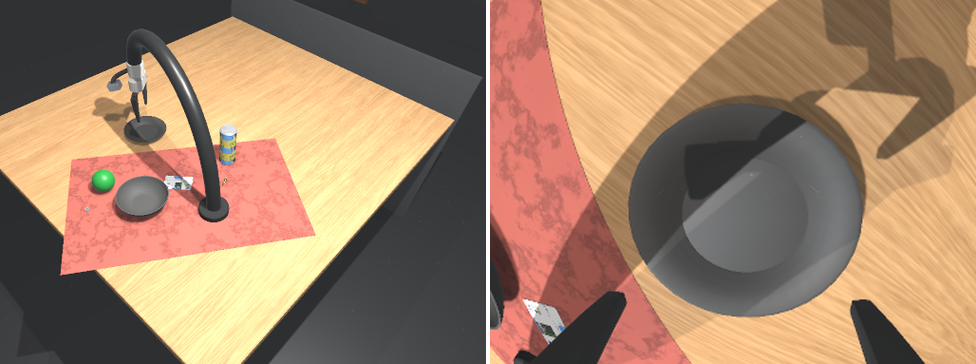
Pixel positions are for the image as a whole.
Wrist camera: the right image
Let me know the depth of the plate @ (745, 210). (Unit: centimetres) Roughly 17.5 cm
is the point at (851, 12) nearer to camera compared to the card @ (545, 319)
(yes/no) Yes
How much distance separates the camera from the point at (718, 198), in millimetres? Roughly 174 mm
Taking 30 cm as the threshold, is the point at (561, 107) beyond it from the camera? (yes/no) No
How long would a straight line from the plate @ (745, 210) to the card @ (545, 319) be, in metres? Roughly 0.270 m
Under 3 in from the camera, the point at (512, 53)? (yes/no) No
